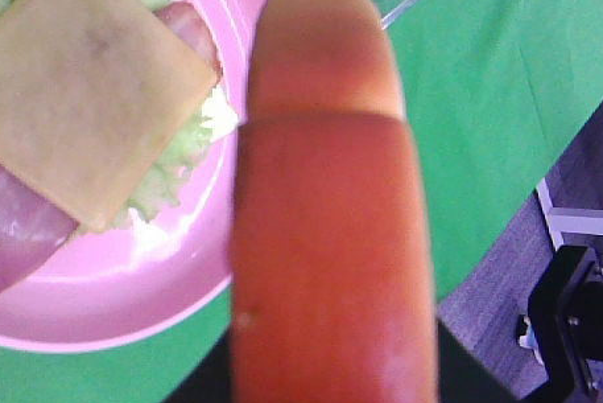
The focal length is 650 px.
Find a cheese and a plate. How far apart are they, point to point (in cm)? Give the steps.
Cheese: pixel (77, 87), depth ≈ 24.9 cm
Plate: pixel (112, 287), depth ≈ 28.0 cm
Gap in the image plane ≈ 8.2 cm
Depth gap = 28.0 - 24.9 = 3.1 cm
Straight-line distance = sqrt(gap in the image plane^2 + depth gap^2) = sqrt(8.2^2 + 3.1^2) = 8.8 cm
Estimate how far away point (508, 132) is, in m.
0.540
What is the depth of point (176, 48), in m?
0.276
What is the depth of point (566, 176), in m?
2.174
